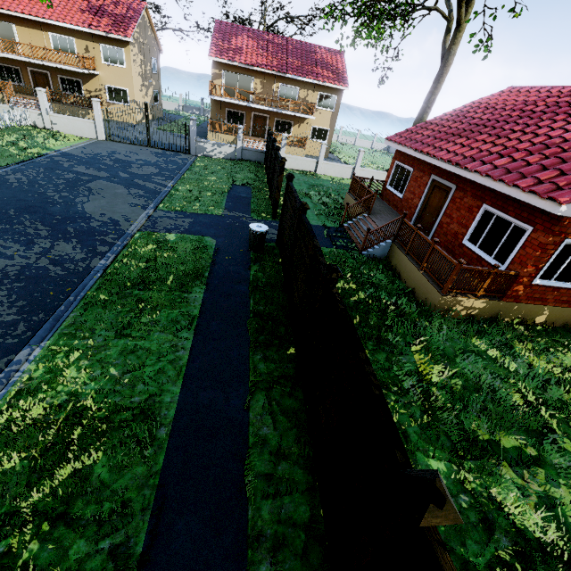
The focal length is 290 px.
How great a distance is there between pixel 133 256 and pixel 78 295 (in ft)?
6.91

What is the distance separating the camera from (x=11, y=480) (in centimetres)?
379

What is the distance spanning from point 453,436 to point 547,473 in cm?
162

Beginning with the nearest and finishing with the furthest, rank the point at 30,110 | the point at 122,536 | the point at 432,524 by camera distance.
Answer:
the point at 432,524
the point at 122,536
the point at 30,110

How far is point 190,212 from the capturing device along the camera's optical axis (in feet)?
40.0

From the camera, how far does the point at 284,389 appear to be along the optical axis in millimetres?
5555

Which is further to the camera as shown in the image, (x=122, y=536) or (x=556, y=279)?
(x=556, y=279)

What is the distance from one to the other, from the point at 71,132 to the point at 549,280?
27789 millimetres

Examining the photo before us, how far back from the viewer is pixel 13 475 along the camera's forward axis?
12.6 feet

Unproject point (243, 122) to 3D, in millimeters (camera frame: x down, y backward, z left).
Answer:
(-16931, -29688, 4407)

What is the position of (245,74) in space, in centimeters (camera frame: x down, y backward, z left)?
(-2028, -2744, 382)

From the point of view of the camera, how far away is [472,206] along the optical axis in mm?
9859

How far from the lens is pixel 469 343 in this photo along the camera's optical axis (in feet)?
25.0

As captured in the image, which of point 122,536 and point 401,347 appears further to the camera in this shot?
point 401,347

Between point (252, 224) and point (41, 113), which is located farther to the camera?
point (41, 113)

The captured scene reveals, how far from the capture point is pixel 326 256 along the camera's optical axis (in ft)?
35.0

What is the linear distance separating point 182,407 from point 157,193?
38.7ft

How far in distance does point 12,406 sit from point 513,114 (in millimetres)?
17315

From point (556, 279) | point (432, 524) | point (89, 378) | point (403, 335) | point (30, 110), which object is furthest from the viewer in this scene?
point (30, 110)

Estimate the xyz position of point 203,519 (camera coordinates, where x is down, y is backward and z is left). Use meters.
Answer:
(3.06, -3.74, 1.07)

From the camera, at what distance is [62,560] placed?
316 centimetres

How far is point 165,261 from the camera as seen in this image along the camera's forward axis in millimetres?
8680

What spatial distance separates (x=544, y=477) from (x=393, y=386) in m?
2.72
